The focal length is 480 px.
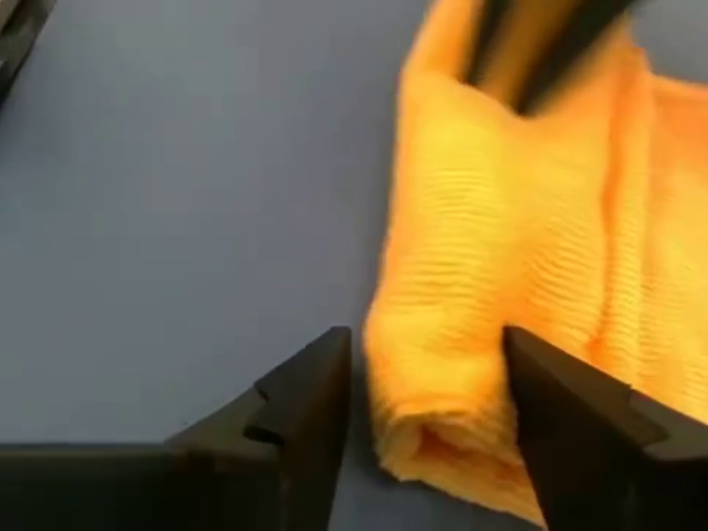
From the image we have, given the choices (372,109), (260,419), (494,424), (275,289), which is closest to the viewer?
(260,419)

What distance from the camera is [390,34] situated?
6.94 inches

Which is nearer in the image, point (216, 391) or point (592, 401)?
point (592, 401)

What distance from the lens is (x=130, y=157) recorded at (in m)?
0.14

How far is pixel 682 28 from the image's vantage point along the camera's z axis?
0.20 m

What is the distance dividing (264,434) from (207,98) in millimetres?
120

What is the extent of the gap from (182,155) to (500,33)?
0.09 meters

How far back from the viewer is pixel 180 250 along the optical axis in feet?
0.40

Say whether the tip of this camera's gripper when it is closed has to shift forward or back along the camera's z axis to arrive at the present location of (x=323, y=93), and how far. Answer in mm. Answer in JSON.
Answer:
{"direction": "forward", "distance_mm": 48}

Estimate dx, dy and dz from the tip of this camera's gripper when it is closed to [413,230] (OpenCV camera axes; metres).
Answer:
(-0.003, -0.027, 0.000)

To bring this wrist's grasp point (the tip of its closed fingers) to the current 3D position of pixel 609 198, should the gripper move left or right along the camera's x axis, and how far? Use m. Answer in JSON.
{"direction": "right", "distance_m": 0.055}

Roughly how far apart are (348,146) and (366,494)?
9.5cm

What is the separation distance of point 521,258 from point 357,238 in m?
0.04

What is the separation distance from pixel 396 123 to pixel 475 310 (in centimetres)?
7.6

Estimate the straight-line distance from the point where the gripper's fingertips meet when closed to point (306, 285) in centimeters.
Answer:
3.3

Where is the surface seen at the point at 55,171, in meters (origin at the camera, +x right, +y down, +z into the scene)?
(-0.079, -0.025, 0.131)

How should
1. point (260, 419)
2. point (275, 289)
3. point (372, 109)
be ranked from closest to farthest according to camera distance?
1. point (260, 419)
2. point (275, 289)
3. point (372, 109)

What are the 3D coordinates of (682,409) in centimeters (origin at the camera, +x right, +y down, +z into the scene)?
(7.8, 3.4, 10.8)

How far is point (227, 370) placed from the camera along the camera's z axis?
107 mm

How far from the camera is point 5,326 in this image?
10.8 cm

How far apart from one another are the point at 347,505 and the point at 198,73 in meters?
0.13

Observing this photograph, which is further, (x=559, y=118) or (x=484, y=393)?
(x=559, y=118)

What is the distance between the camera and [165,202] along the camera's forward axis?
0.422ft

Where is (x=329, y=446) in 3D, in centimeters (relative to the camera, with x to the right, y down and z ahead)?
(-0.4, 3.1, 8.2)

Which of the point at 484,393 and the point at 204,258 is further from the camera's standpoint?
the point at 204,258

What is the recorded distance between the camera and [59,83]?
148 millimetres

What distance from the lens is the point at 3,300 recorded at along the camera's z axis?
4.37 inches
